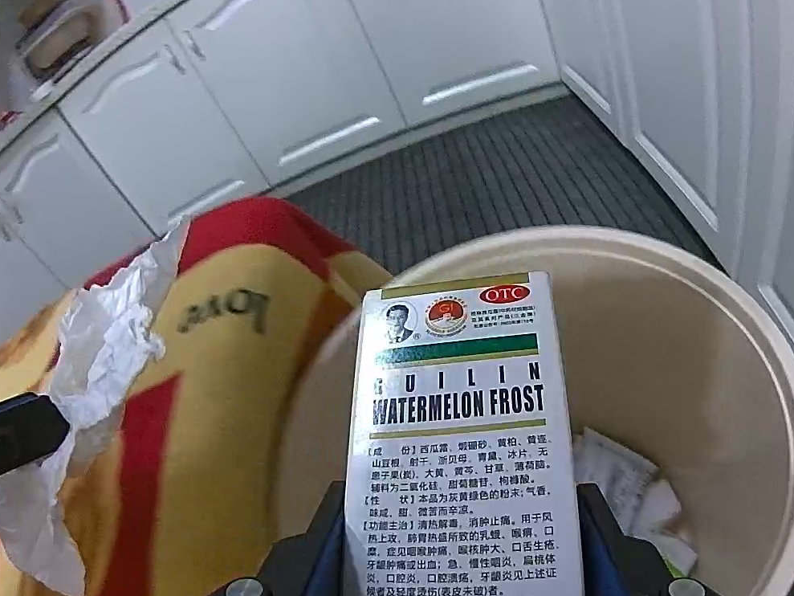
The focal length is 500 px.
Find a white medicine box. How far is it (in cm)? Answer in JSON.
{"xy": [461, 483], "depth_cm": 10.1}
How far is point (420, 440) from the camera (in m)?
0.106
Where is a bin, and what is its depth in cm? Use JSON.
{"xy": [771, 362], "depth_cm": 19.7}
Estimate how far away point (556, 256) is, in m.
0.281
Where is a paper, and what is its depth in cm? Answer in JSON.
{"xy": [104, 347], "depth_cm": 12.3}
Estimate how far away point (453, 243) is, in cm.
102.4
